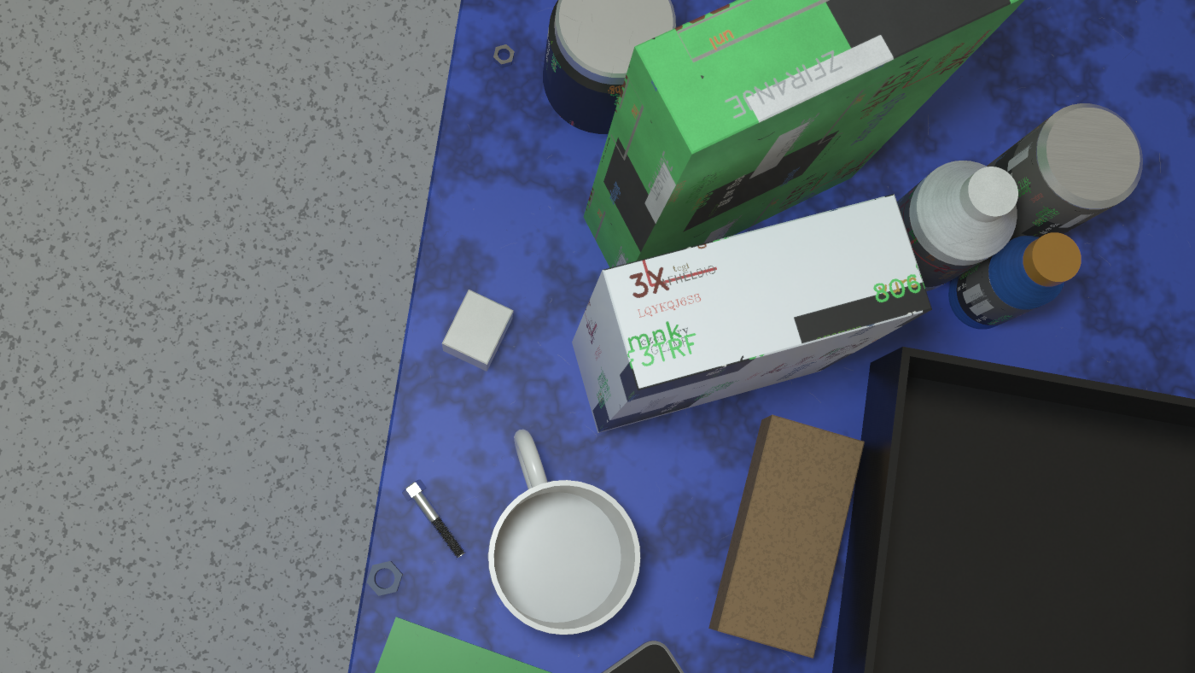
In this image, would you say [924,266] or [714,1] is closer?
[924,266]

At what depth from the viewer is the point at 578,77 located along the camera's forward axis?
76.3cm

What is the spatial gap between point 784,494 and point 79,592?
35.60 inches

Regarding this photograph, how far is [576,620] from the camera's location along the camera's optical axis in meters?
0.773

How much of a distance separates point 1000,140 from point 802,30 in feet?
1.185

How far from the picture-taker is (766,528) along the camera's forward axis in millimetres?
776

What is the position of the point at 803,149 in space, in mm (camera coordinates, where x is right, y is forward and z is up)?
(111, 669, 100)

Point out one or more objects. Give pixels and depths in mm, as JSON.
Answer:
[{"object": "bottle", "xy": [958, 219], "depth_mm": 740}, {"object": "nut", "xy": [504, 49], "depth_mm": 844}]

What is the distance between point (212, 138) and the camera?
1.453 meters

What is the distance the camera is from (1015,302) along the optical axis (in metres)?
0.769

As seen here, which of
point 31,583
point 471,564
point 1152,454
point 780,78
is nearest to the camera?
point 780,78

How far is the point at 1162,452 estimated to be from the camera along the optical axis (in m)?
0.839

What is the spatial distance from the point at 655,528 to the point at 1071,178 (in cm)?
33.2

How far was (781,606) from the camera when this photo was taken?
76.8cm

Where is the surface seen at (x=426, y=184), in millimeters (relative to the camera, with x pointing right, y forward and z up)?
(-201, 1467, 179)

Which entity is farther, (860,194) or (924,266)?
(860,194)

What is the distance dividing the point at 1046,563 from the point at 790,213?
11.22 inches

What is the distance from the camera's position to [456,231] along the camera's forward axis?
0.824 m
